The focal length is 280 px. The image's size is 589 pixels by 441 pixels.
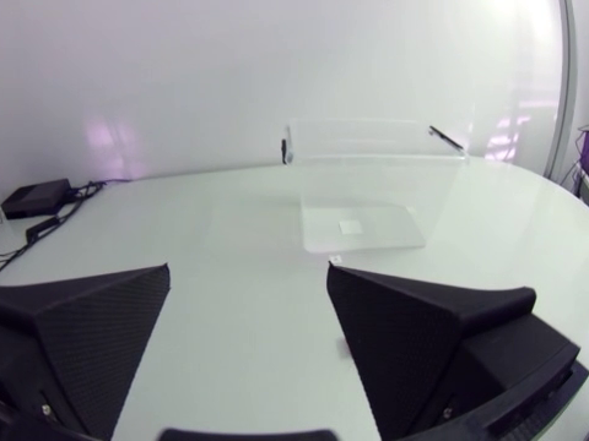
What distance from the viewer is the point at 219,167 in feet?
2.39

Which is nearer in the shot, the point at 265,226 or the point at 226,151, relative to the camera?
the point at 265,226

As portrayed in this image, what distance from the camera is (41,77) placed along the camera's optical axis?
1.447 ft

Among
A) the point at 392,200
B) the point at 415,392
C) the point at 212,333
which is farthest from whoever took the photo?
the point at 392,200

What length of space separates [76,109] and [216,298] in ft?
2.10

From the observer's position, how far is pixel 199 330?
333 mm

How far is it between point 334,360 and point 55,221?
689 millimetres

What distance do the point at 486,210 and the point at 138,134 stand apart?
2.971 ft

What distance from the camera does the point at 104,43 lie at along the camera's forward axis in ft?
1.50

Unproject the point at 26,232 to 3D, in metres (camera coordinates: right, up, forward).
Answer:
(-0.660, -0.047, 0.454)

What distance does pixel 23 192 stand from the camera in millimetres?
534

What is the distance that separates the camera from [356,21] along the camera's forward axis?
55.7 cm

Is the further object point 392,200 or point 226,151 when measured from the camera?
point 226,151

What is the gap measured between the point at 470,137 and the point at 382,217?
70.2cm

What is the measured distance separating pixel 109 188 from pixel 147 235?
0.31 metres

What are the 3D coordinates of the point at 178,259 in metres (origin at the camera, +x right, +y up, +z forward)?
(-0.195, -0.069, 0.442)

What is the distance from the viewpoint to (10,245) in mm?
420

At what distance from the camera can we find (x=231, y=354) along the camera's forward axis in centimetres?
30.7

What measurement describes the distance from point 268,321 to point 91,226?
464 mm

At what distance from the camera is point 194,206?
58.0cm

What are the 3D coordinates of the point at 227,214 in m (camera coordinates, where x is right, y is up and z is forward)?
(-0.136, 0.011, 0.554)

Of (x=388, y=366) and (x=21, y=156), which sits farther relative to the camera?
(x=21, y=156)

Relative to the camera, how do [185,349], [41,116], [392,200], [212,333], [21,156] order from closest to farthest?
[185,349]
[212,333]
[392,200]
[41,116]
[21,156]
